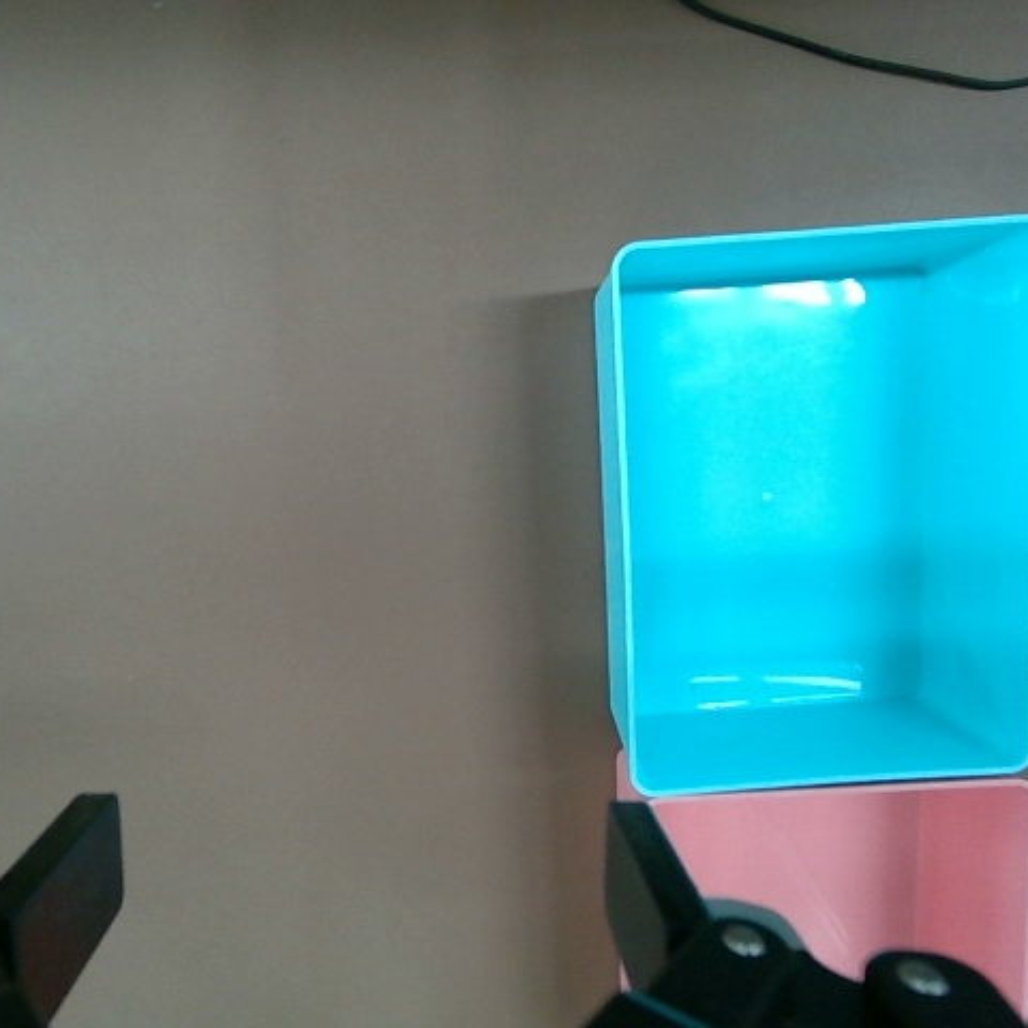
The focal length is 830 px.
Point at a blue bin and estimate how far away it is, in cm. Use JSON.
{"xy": [827, 397], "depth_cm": 56.2}
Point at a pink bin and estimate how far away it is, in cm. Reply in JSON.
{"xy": [870, 868], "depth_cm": 60.1}
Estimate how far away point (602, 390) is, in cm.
54.0
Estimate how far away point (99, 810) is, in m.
0.141
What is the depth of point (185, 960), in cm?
61.8
